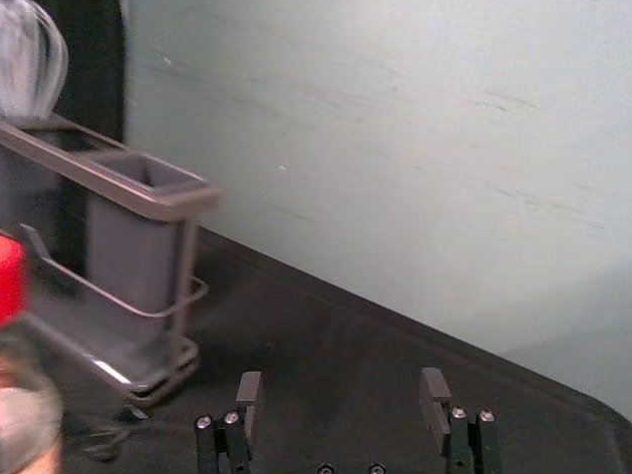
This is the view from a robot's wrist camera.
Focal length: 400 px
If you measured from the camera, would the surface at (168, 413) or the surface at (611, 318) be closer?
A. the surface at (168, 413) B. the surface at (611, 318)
A. the surface at (168, 413)
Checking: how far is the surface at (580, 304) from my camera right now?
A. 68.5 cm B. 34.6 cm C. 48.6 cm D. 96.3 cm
A. 68.5 cm
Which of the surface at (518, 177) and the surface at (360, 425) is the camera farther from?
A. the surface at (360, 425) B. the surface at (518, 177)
B. the surface at (518, 177)
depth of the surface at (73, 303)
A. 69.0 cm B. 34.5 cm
B. 34.5 cm
